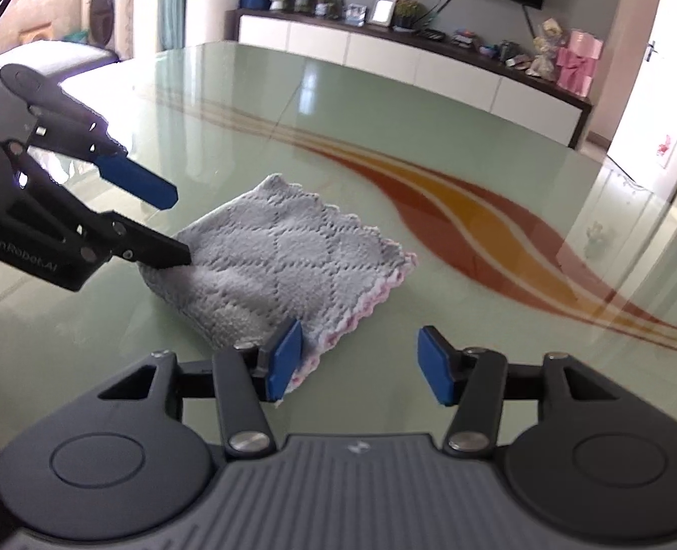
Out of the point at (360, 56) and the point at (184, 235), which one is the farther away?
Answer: The point at (360, 56) sits farther back.
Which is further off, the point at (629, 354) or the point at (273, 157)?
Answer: The point at (273, 157) is the more distant one.
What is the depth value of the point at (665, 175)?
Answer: It's about 1.52m away.
